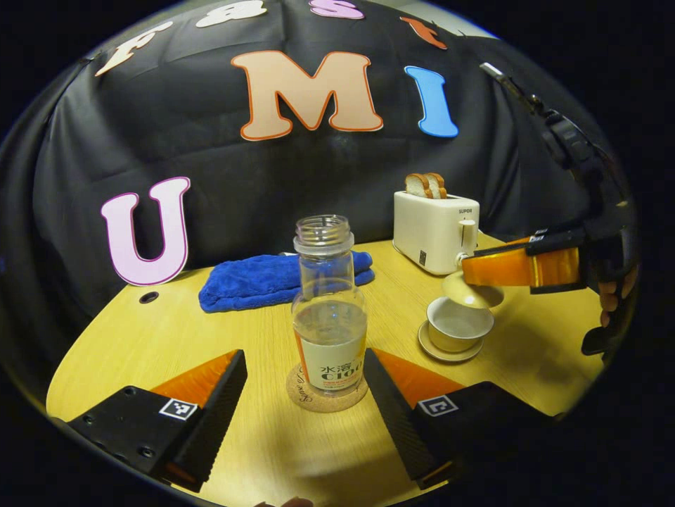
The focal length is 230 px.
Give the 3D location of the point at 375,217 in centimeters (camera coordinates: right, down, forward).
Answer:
(9.9, -10.6, 57.3)

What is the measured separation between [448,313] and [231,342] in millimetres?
275

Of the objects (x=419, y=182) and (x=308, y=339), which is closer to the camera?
(x=308, y=339)

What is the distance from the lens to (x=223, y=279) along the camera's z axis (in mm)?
353

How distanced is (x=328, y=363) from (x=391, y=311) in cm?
18.8

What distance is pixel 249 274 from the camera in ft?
1.271

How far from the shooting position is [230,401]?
8.7 centimetres

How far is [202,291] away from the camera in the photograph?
322 mm

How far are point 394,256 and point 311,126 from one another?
0.376m

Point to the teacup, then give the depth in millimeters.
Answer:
(458, 331), 206 millimeters

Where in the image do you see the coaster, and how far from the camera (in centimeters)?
(304, 396), 17.4 centimeters

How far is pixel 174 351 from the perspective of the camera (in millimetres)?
220

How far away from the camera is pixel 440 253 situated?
0.382m

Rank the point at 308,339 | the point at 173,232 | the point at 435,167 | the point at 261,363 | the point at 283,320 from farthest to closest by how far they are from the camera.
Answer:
the point at 435,167
the point at 173,232
the point at 283,320
the point at 261,363
the point at 308,339

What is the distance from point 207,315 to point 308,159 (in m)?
0.406

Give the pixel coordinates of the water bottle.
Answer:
[329, 317]

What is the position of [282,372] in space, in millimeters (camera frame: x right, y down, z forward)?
(-56, 149, 212)

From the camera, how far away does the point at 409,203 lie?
17.63 inches

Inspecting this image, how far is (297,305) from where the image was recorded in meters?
0.146

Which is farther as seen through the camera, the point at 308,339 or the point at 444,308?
the point at 444,308
